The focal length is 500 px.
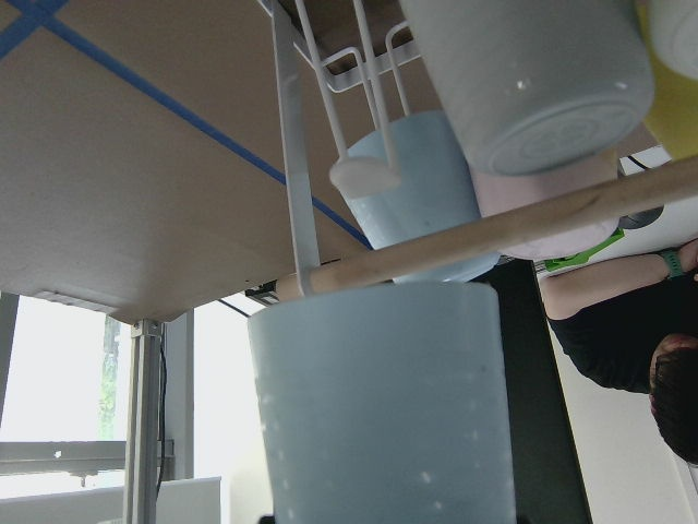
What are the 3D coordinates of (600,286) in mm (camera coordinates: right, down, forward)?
(519, 54, 1047)

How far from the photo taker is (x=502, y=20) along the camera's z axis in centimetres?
14.4

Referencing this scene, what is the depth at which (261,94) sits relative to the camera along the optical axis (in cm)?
34.7

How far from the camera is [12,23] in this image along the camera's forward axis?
0.275 m

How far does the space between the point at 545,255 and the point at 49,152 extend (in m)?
0.356

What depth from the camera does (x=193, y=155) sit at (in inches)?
15.81

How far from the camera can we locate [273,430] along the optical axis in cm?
11.1

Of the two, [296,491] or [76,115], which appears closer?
[296,491]

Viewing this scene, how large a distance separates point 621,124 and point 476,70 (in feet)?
0.153

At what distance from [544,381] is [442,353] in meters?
0.495

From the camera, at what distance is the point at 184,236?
0.524 m

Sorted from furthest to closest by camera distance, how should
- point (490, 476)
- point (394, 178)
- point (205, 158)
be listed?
point (205, 158) → point (394, 178) → point (490, 476)

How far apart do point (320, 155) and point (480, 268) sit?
0.207m

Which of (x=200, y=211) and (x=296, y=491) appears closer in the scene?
(x=296, y=491)

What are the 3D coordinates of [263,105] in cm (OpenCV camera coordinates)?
(-6.2, -11.0, 35.8)

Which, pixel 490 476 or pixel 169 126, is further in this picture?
pixel 169 126

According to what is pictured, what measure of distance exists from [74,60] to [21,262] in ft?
1.051

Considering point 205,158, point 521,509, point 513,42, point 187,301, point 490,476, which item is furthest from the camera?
point 187,301

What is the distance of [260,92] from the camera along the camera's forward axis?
34.6 centimetres

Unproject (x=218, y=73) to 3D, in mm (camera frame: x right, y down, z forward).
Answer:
(-85, -121, 326)

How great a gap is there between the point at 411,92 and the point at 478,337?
0.291 metres

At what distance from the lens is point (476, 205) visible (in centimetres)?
25.5

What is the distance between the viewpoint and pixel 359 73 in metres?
0.330
